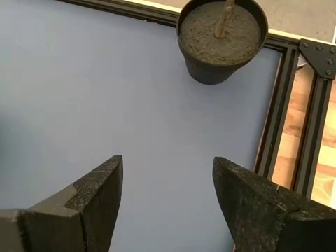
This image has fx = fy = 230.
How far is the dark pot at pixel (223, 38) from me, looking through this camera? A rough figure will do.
316 millimeters

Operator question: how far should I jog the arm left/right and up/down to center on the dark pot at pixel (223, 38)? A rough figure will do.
right by 93 millimeters, up by 61 millimeters

